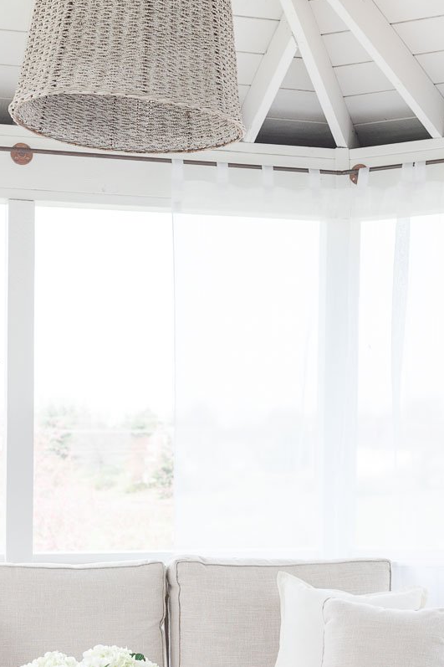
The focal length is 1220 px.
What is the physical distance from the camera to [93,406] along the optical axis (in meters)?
4.96

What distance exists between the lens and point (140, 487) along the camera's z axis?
4998 mm

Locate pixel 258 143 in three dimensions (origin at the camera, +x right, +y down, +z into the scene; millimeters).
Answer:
(149, -776, 5107)

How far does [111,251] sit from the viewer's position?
16.6ft

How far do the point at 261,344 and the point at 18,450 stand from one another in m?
1.04

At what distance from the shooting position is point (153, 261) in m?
5.12

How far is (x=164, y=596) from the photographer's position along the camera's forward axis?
3922mm

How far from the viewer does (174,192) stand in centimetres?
484

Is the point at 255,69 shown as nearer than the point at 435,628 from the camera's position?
No

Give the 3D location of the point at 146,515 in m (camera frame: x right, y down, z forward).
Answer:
(-0.31, 0.76, 5.01)

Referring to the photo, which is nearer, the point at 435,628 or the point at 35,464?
the point at 435,628

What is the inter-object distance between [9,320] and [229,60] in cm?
237

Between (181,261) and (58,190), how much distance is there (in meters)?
0.56

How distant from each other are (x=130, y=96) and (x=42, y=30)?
27 cm

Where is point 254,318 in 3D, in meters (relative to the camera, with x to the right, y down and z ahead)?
(0.13, -0.06, 4.83)

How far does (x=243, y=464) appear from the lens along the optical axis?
474 cm

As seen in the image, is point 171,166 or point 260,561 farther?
point 171,166

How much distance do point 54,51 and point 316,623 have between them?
2011 mm

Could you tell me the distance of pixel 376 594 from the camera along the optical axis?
3.90 metres

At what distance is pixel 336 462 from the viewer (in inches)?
193

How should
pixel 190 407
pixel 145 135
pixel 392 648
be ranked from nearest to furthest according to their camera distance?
pixel 145 135, pixel 392 648, pixel 190 407

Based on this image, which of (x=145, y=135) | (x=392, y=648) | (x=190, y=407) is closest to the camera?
(x=145, y=135)

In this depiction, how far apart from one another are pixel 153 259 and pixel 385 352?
104 cm
